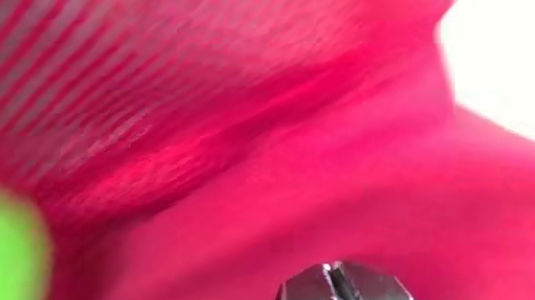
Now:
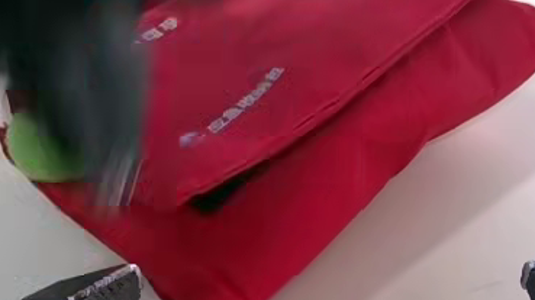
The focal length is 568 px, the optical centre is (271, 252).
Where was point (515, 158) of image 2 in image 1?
out of view
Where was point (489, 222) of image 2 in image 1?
out of view
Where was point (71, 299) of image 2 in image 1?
on the gripper
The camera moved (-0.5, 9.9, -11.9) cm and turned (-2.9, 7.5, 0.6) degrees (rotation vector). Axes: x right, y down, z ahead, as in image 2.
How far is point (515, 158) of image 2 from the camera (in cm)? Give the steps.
In image 1: out of view, so can't triangulate
Depth by eye ~ 23.1 cm
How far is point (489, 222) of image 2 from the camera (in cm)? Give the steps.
In image 1: out of view, so can't triangulate
Depth by eye ~ 20.7 cm
